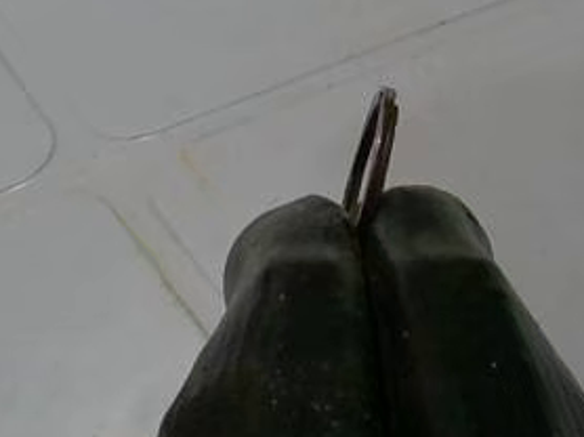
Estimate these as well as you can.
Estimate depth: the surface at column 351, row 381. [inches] Depth: 2.6 inches.
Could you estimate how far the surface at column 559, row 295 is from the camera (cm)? Somewhere near 11.4 centimeters.
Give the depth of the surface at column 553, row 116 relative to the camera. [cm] Close to 13.5 centimeters.
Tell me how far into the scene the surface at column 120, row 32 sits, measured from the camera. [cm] About 16.3 centimeters.
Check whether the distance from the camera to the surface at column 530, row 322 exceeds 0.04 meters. Yes
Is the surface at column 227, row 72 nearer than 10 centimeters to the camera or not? No
